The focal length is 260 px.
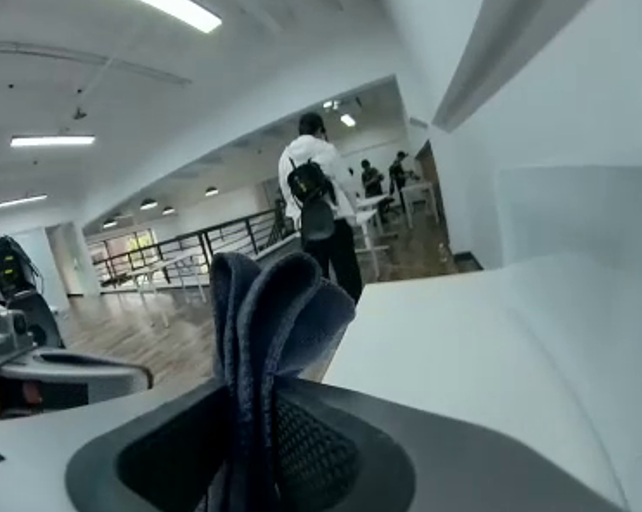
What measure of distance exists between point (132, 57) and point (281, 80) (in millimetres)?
1933

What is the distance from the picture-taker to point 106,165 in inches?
167.01

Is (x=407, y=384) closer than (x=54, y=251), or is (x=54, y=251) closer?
(x=407, y=384)

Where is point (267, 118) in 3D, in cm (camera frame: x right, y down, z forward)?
(-63.9, -183.2, 316.5)

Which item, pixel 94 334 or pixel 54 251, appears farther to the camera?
pixel 54 251

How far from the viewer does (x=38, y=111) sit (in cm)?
201.2

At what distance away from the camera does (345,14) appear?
247.1 centimetres

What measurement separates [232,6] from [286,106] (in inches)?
53.24

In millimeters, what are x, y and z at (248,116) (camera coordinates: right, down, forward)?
(-922, -1937, 3232)

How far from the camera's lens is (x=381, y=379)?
39.5cm

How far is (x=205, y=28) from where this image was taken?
5.822 feet

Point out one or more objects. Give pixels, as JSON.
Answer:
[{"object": "cloth", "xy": [262, 331]}]

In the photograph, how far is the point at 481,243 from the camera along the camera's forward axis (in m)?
2.256

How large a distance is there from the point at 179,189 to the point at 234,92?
2.862m

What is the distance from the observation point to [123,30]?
166.6 cm

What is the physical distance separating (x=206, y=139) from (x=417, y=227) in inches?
155.63

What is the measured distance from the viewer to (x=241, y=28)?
249.5 cm

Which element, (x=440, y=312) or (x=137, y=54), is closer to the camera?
(x=440, y=312)
